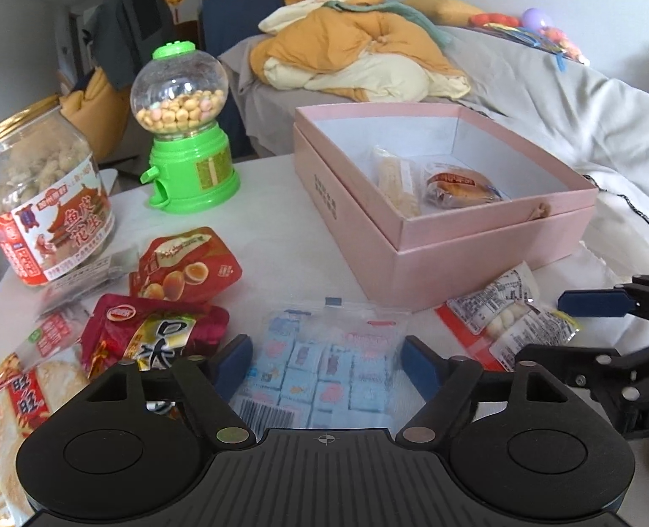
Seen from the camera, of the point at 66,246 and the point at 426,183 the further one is the point at 426,183.
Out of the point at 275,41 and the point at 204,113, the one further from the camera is the point at 275,41.
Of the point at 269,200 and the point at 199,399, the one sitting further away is the point at 269,200.
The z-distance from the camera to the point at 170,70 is 19.0 centimeters.
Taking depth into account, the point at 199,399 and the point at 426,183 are 23.8 centimeters apart.
